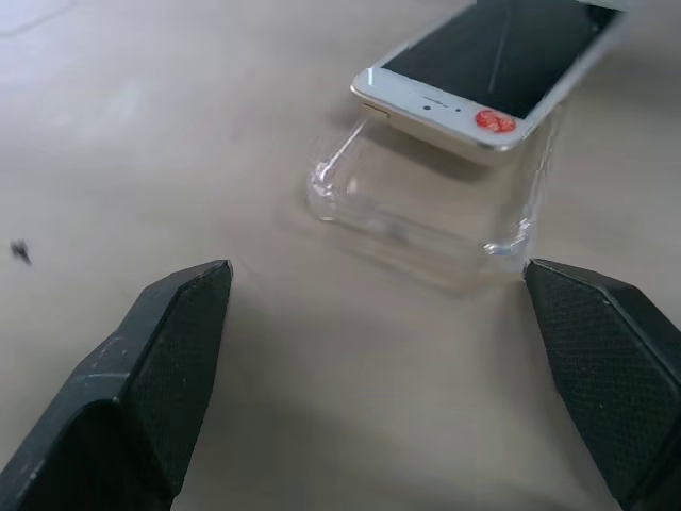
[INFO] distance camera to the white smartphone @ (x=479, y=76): 0.13 m
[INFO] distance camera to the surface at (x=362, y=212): 0.12 m
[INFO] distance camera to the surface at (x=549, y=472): 0.08 m
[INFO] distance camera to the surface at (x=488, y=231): 0.11 m
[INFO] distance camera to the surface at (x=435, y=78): 0.13 m
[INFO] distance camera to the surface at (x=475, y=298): 0.10 m
